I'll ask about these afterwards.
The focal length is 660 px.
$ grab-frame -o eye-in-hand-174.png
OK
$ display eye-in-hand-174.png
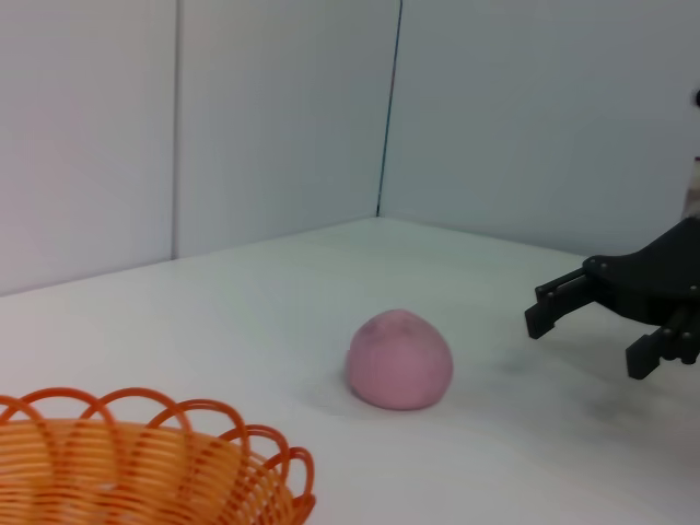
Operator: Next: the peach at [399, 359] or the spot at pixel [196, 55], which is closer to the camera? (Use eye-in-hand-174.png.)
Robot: the peach at [399, 359]
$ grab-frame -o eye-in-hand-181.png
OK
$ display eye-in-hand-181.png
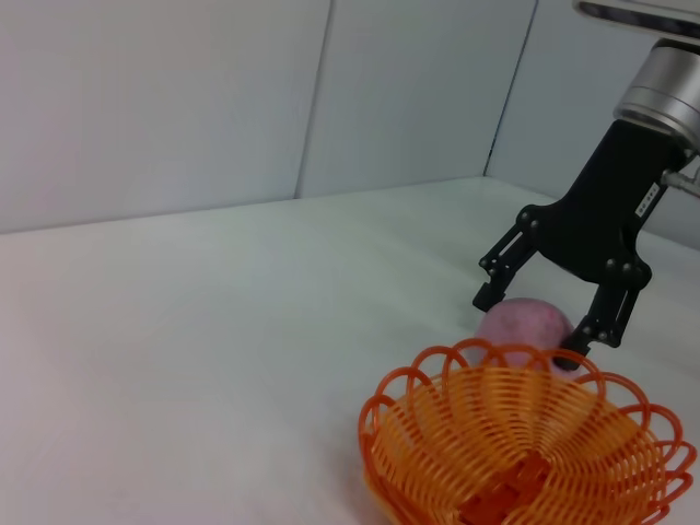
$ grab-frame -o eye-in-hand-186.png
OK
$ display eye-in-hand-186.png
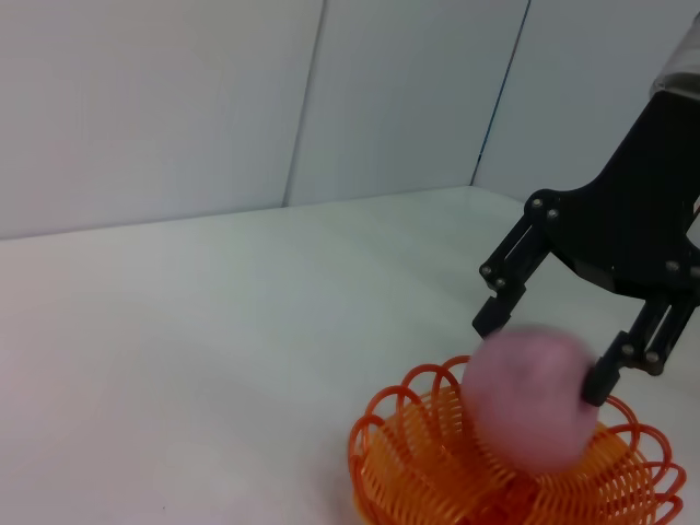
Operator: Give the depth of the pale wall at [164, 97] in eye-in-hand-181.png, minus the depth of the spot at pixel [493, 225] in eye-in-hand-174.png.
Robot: -32.7 cm
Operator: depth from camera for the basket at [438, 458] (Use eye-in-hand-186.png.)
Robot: roughly 30.9 cm
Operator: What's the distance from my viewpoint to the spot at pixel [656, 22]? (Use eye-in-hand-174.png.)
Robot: roughly 70.1 cm
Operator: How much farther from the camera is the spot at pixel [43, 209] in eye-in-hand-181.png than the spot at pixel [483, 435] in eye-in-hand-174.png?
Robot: 11.0 cm
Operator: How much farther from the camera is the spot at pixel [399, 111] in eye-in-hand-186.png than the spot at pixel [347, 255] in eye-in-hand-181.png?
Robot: 15.7 cm
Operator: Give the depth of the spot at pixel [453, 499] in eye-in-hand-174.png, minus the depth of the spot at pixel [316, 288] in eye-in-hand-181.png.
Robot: -17.2 cm
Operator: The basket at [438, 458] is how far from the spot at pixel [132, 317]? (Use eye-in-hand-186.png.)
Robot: roughly 19.6 cm
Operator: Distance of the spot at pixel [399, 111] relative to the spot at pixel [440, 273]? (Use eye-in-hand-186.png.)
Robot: roughly 21.2 cm
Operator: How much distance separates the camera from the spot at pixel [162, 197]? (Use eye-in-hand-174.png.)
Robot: roughly 58.4 cm
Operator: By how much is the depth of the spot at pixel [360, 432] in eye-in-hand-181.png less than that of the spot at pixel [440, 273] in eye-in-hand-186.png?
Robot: 30.2 cm
